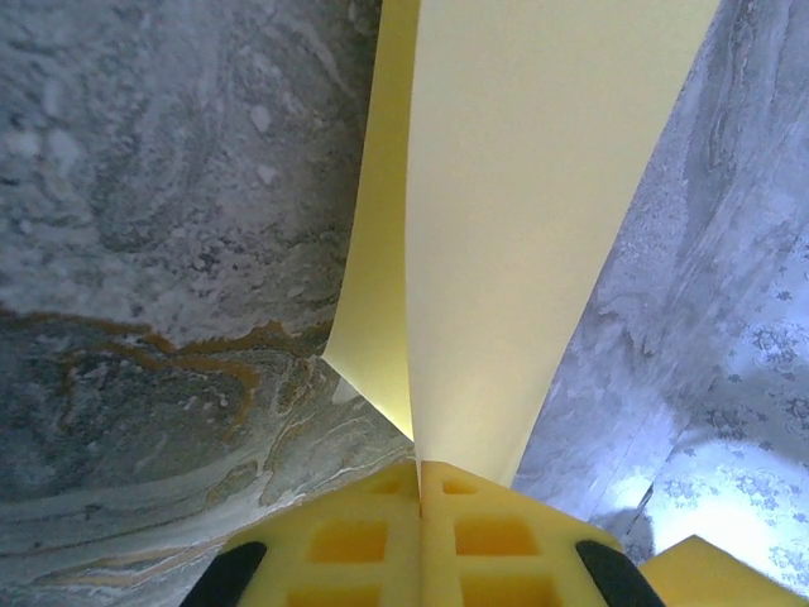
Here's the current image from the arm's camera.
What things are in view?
yellow gripper fingers, yellow paper, marbled grey surface, floral-patterned surface
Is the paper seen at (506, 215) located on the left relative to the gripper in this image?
Nope.
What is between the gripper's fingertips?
a folded piece of yellow paper
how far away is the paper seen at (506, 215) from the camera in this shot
0.100 metres.
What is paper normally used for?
writing, drawing or folding
